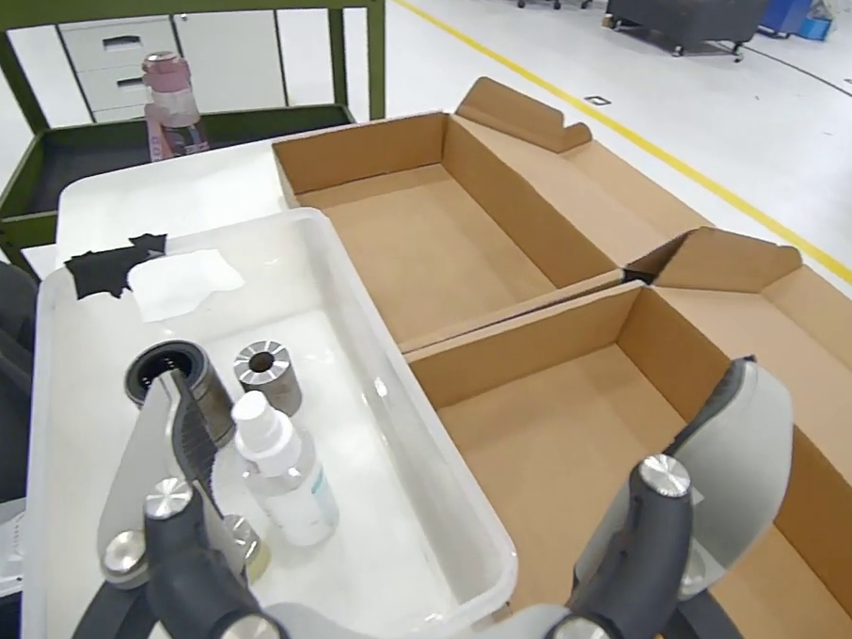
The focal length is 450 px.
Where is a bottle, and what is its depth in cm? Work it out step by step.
Position in the image: (287, 480)
Endpoints: (247, 481), (316, 455)
Span in pixels = sqrt((316 - 247)^2 + (481 - 455)^2) = 74 px
Real span ≈ 3.6 cm
Distance = focal length * real span / span in pixels = 450 * 3.6 / 74 = 21.9 cm
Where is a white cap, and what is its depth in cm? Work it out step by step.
Position in the image: (266, 439)
Endpoints: (243, 456), (283, 414)
Span in pixels = sqrt((283 - 243)^2 + (456 - 414)^2) = 58 px
Real span ≈ 2.7 cm
Distance = focal length * real span / span in pixels = 450 * 2.7 / 58 = 20.9 cm
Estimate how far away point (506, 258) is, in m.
0.465
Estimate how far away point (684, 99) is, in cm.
249.5
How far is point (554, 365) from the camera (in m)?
0.380
